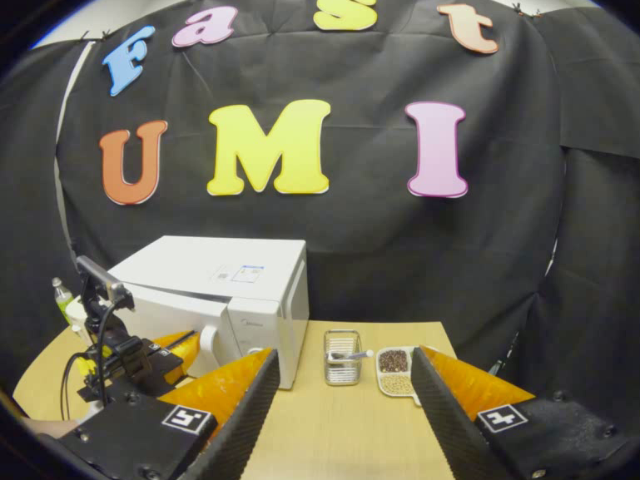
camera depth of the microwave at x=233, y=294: 412 millimeters
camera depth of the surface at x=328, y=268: 777 millimeters
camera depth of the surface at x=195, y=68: 601 millimeters
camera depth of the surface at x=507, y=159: 600 millimeters
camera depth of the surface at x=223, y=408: 79 millimeters
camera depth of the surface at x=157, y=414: 59 millimeters
